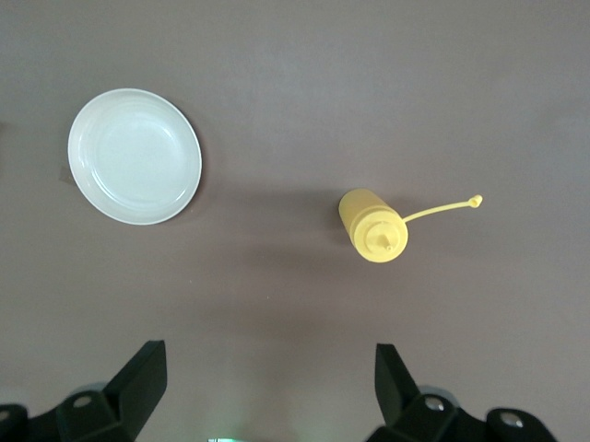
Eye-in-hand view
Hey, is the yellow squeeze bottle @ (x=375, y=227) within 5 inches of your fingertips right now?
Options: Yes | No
No
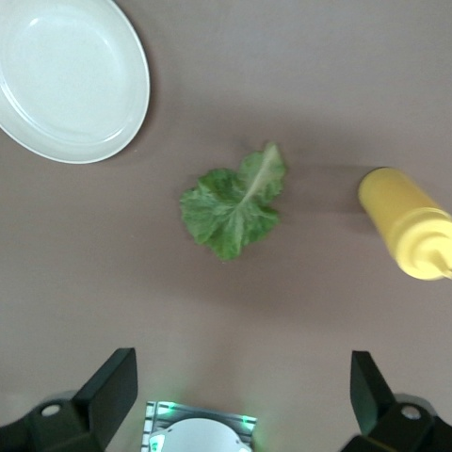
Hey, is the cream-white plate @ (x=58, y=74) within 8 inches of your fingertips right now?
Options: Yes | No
No
